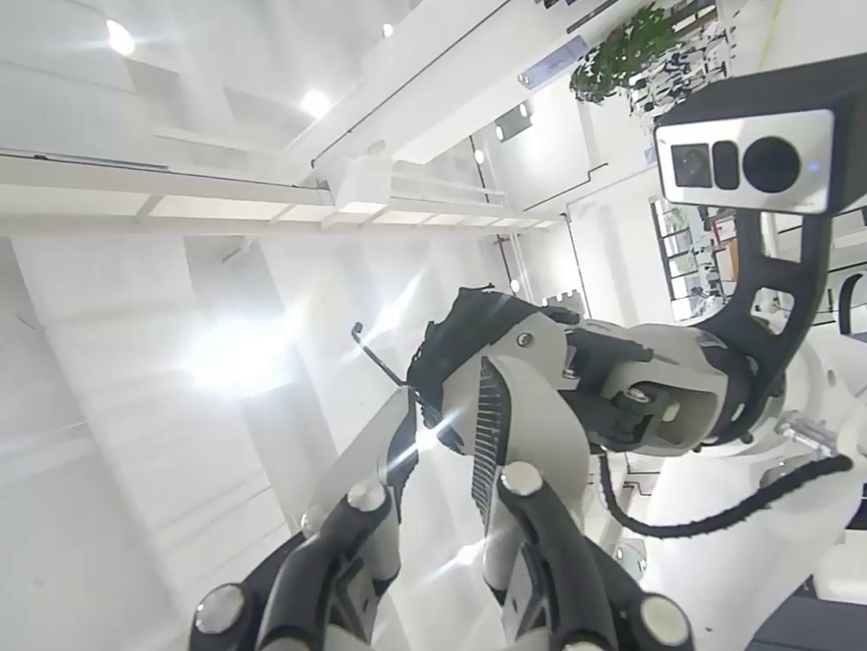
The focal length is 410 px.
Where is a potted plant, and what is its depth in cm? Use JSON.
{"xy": [644, 36], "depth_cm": 431.4}
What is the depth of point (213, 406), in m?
4.258
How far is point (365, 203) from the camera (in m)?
5.436
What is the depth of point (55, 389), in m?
3.473
